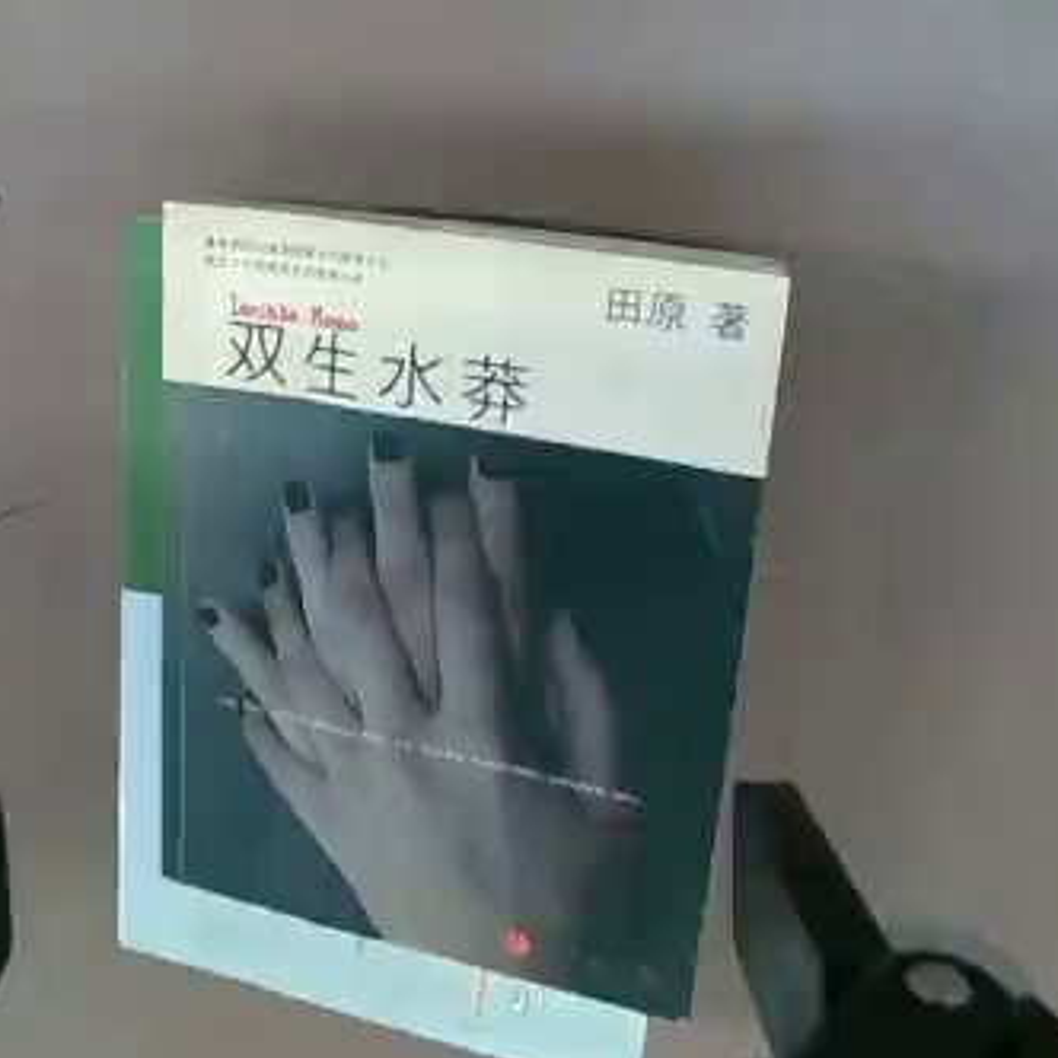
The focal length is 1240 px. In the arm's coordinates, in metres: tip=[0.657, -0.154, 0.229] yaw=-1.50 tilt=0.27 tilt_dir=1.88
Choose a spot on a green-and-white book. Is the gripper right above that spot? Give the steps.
Green-and-white book: pixel (141, 546)
Spot straight below the gripper: (583, 463)
Offset right in the image ≈ -0.135 m
Offset up in the image ≈ -0.038 m
Image right, in the arm's axes = (cos(yaw), sin(yaw)) = (cos(-1.50), sin(-1.50)) = (0.071, -0.997)
Image up, in the arm's axes = (-sin(yaw), cos(yaw)) = (0.997, 0.071)
Move = offset right × image right + offset up × image up = -0.135 × (0.071, -0.997) + (-0.038) × (0.997, 0.071) = (-0.047, 0.132) m
Target = tip + move = (0.657, -0.154) + (-0.047, 0.132) = (0.610, -0.022) m
Length of the move = √((-0.047)² + 0.132²) = 0.140 m
Lined up (within 0.02 m)? 0.140 ≥ 0.02, so no
